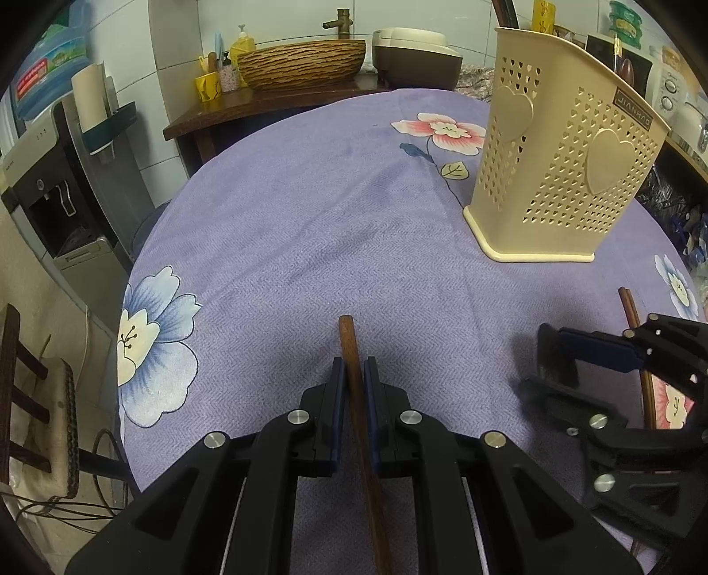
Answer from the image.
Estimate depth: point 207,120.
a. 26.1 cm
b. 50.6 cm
b
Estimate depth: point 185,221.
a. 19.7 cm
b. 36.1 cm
a
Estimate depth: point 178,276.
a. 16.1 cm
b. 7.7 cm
a
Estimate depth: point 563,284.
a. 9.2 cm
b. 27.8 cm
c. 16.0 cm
c
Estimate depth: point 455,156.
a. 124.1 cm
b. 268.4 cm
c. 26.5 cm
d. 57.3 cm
c
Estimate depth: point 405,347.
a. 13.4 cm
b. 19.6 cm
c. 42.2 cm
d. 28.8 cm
a
